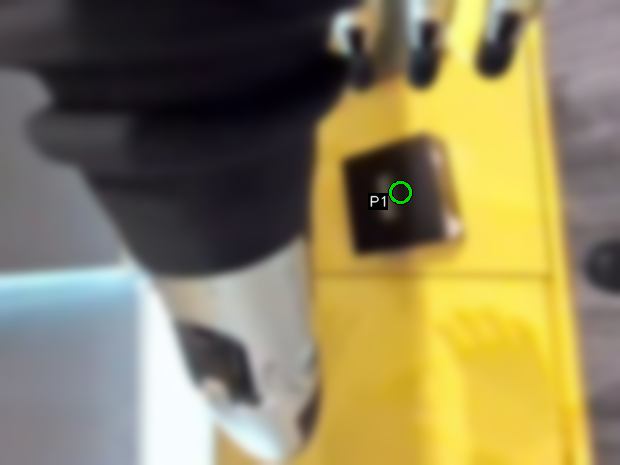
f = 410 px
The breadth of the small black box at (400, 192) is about 0.112 meters.
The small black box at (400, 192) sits 0.417 meters from the camera.
